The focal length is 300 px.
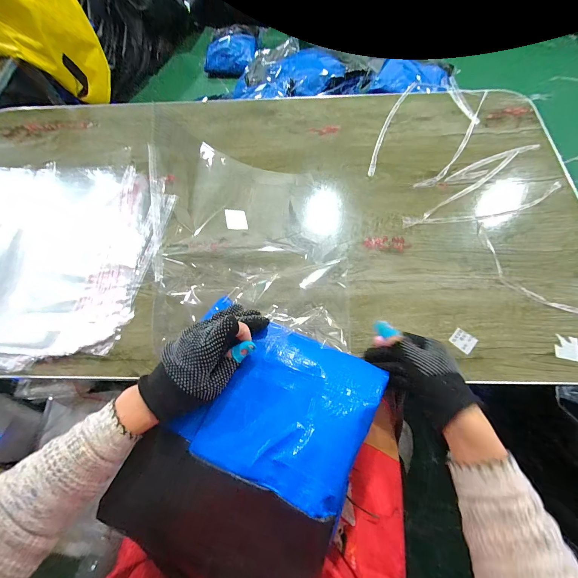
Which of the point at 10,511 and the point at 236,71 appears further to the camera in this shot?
the point at 236,71

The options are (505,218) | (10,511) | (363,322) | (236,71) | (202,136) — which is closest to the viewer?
(10,511)

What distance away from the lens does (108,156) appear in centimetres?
59.8

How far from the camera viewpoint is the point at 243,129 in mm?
624

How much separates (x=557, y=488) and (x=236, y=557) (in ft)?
1.601

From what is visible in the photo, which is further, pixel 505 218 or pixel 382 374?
pixel 505 218

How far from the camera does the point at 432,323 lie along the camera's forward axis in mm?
428

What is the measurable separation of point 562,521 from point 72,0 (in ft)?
6.110

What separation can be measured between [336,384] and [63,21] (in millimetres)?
1345

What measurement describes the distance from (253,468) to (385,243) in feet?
1.219

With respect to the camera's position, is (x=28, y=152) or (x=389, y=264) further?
(x=28, y=152)

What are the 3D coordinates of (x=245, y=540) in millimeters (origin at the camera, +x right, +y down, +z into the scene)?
(-42, 244, 289)

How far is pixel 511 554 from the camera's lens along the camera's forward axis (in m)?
0.245

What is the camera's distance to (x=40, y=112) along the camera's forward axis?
68.4cm

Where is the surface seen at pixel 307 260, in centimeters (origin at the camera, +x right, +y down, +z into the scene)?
(2.9, -4.6, 47.6)

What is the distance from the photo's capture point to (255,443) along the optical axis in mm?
304

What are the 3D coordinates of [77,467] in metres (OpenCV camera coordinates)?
(-0.189, 0.159, 0.267)

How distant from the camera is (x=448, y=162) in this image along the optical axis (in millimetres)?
552

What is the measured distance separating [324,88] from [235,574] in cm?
122.1

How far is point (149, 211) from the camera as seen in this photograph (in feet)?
1.776

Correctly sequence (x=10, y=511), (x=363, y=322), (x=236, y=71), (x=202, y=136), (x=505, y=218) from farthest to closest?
(x=236, y=71) → (x=202, y=136) → (x=505, y=218) → (x=363, y=322) → (x=10, y=511)

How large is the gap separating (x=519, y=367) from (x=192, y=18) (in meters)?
2.068

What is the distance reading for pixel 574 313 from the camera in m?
0.430
